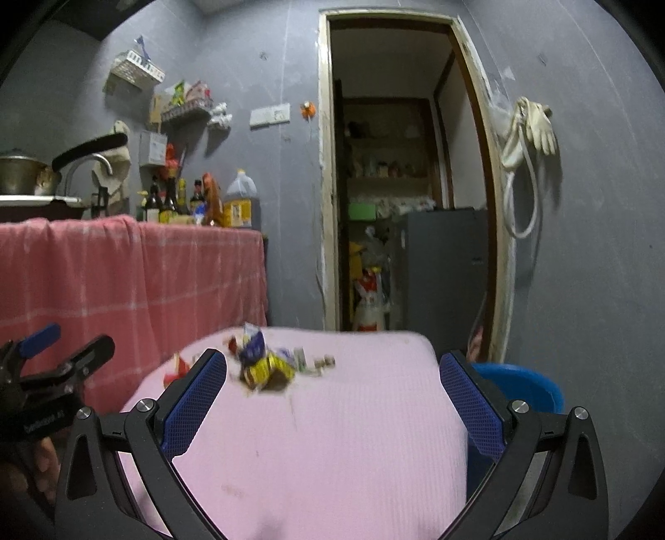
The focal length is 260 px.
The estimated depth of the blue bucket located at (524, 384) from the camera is 397 millimetres.
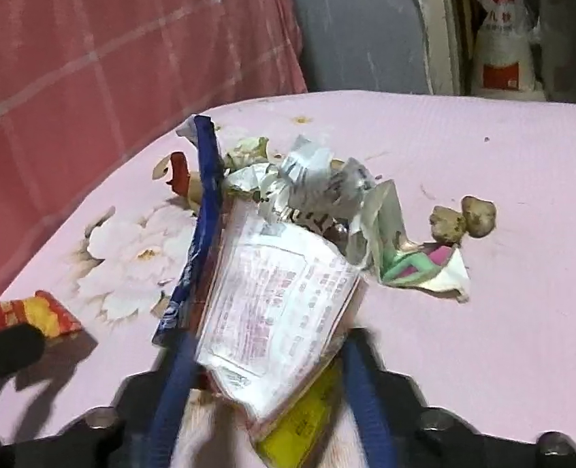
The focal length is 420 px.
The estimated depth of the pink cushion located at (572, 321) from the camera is 128 millimetres.
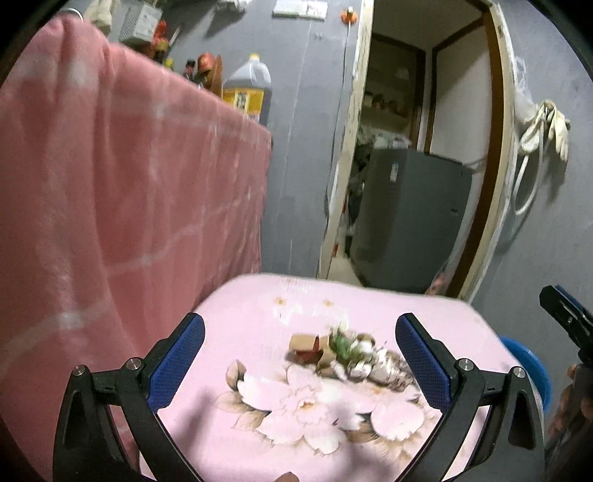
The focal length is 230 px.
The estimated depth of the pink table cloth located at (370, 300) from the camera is 332 millimetres.
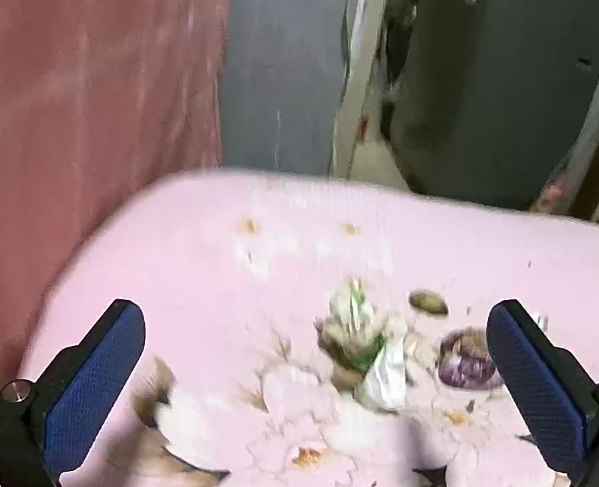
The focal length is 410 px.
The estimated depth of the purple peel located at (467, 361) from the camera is 189 millimetres.
